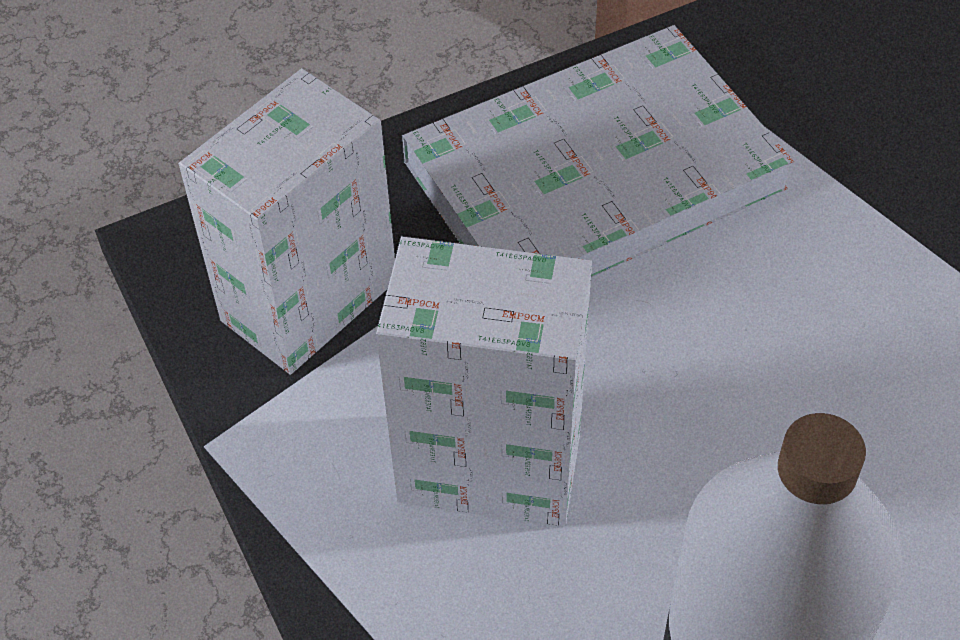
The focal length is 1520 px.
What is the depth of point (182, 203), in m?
1.041
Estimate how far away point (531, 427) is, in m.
0.807
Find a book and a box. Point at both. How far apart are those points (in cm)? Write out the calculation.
Book: at (600, 157), depth ~ 101.9 cm
Box: at (293, 217), depth ~ 85.9 cm
Difference in the image plane ~ 19.2 cm
Depth difference = 101.9 - 85.9 = 16.0 cm
Total distance = sqrt(difference in the image plane**2 + depth difference**2) = sqrt(19.2**2 + 16.0**2) = 25.0 cm
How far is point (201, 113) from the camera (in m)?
2.380
